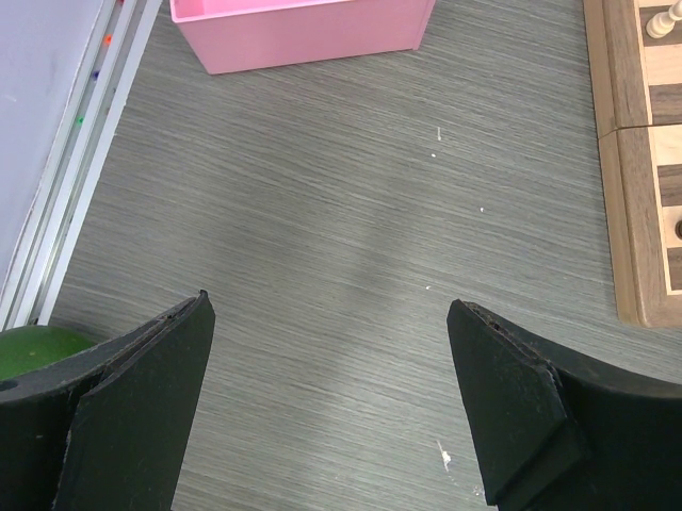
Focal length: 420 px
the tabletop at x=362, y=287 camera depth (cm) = 31.6
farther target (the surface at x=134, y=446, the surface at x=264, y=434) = surface at x=264, y=434
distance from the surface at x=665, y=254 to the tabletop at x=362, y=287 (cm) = 21.4
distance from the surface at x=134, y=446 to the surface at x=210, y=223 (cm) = 24.6
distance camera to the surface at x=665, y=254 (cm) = 29.0
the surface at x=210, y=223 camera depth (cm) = 32.0
